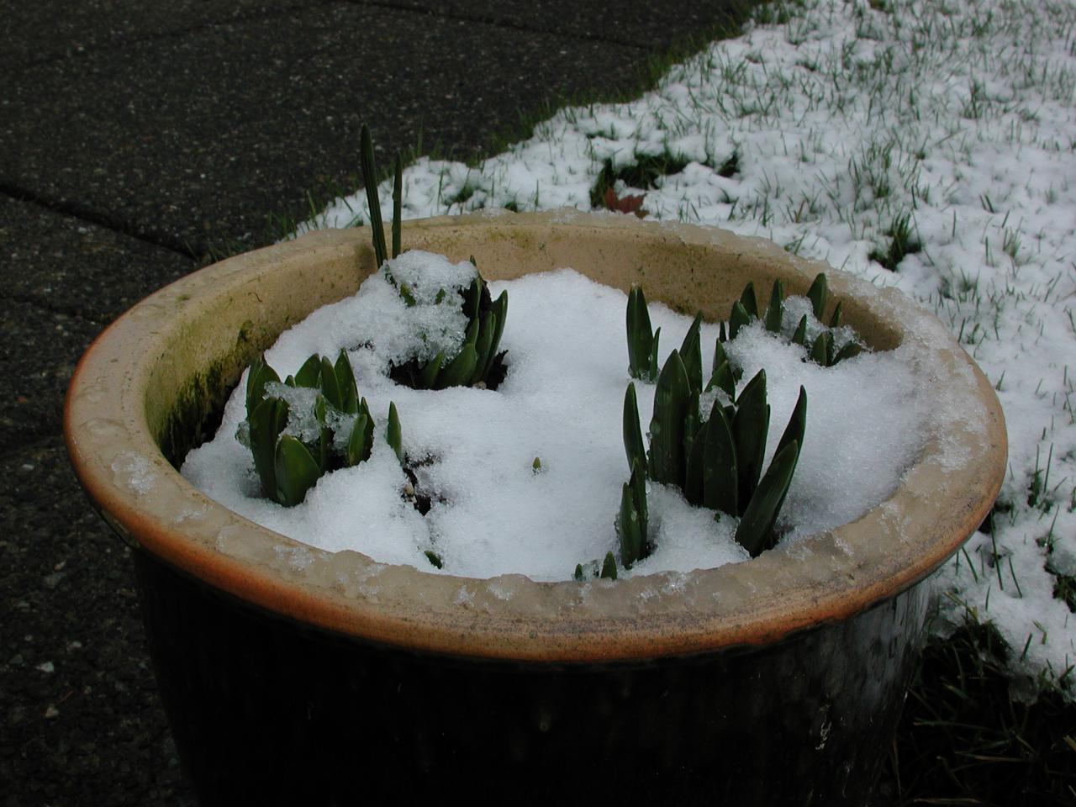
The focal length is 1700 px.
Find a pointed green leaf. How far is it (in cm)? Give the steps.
Pixel: (372, 195)
Opposite edges: (363, 123), (381, 266)
Span in pixels = sqrt((381 - 363)^2 + (266 - 123)^2) = 144 px
Real span ≈ 7.5 cm
Distance = focal length * real span / span in pixels = 1700 * 7.5 / 144 = 88.5 cm
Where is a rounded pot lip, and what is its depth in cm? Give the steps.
Pixel: (517, 598)
Opposite edges: (77, 469), (982, 521)
Span in pixels = sqrt((982 - 77)^2 + (521 - 469)^2) = 906 px
Real span ≈ 37.4 cm
Distance = focal length * real span / span in pixels = 1700 * 37.4 / 906 = 70.2 cm
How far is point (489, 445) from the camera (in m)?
0.85
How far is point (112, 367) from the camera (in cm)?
79.4
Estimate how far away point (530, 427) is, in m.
0.86
